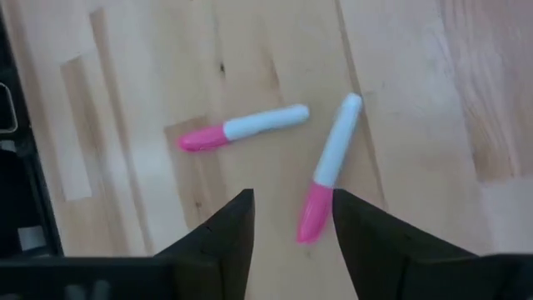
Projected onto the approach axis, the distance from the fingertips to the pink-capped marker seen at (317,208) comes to 1.3 in.
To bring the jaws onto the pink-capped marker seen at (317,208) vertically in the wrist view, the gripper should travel 1.1 in down.
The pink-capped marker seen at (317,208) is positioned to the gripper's right.
